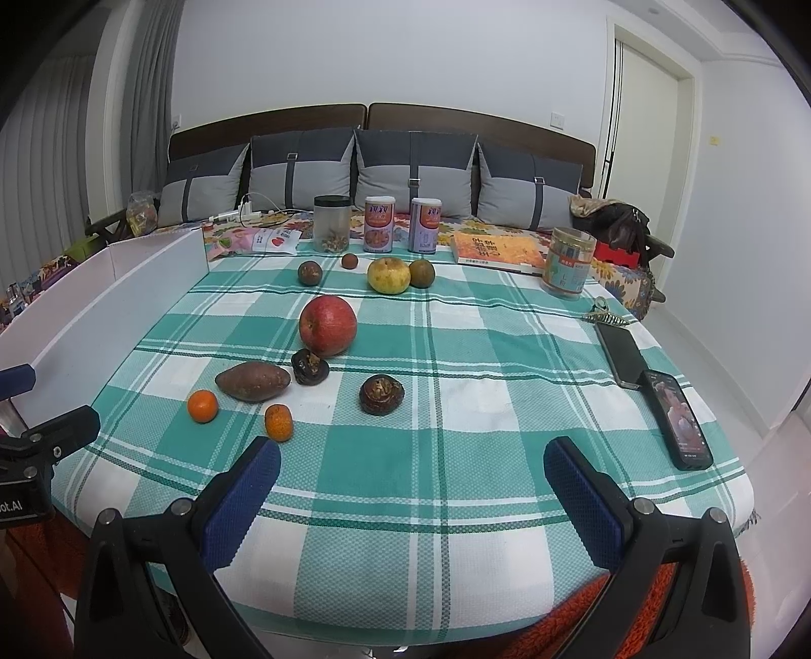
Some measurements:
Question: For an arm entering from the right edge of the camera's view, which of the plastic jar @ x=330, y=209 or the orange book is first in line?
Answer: the orange book

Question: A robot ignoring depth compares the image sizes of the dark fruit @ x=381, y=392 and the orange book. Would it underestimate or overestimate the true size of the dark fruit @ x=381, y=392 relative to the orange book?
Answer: overestimate

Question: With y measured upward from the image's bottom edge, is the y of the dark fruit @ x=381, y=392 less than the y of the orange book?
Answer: yes

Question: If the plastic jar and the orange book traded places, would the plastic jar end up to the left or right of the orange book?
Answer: right

